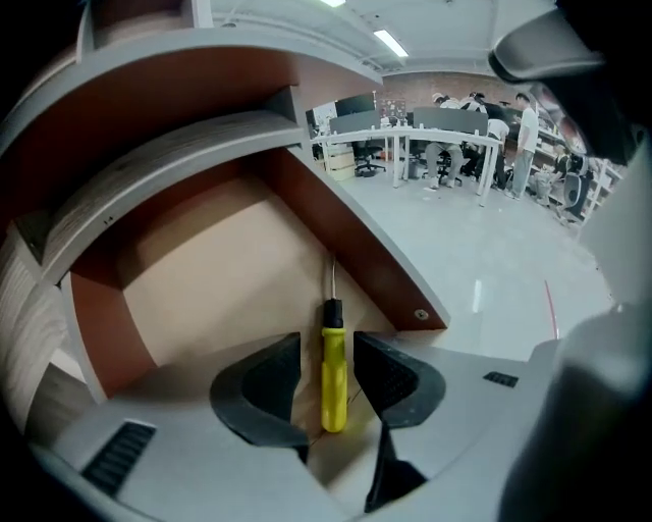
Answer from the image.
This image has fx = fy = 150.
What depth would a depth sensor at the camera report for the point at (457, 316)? Estimated at 0.42 m.
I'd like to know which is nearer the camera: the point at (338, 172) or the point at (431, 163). The point at (431, 163) is nearer the lens.
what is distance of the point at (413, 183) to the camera Approximately 1.45 m.
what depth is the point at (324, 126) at Roughly 1.48 m from the viewpoint.
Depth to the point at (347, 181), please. Roughly 1.75 m.
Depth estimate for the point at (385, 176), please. 1.73 m.
